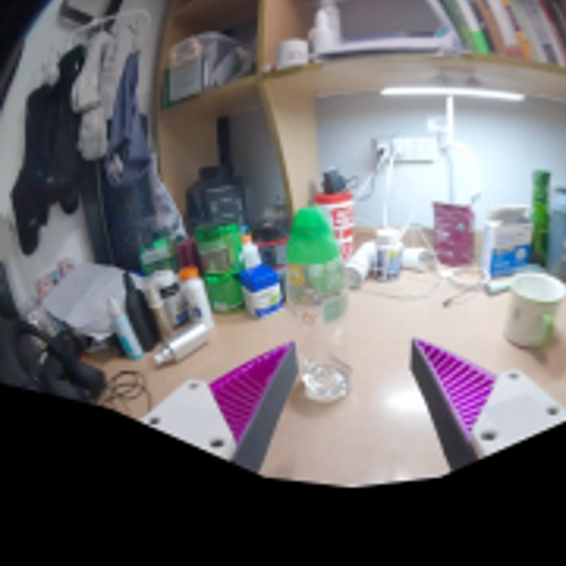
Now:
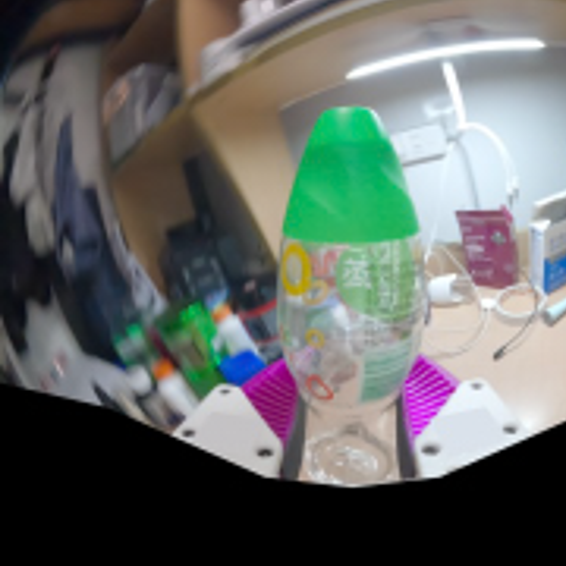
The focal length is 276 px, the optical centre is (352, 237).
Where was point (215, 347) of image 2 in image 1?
[239, 259]
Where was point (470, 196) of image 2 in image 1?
[447, 194]
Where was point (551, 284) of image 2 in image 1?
[496, 271]
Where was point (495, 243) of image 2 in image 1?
[458, 232]
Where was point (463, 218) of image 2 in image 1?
[438, 209]
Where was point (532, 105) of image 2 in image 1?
[515, 138]
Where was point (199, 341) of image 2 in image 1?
[231, 249]
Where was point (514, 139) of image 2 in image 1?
[492, 161]
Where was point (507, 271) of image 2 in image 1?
[464, 255]
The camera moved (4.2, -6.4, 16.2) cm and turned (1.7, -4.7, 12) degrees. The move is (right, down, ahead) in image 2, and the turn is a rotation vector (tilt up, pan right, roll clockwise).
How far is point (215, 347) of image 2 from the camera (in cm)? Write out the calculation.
Same point in image 1: (239, 259)
Lens distortion: too large to triangulate
Depth by eye ≈ 34.3 cm
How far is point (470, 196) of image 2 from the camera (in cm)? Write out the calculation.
Same point in image 1: (447, 194)
Lens distortion: too large to triangulate
Depth by eye ≈ 61.9 cm
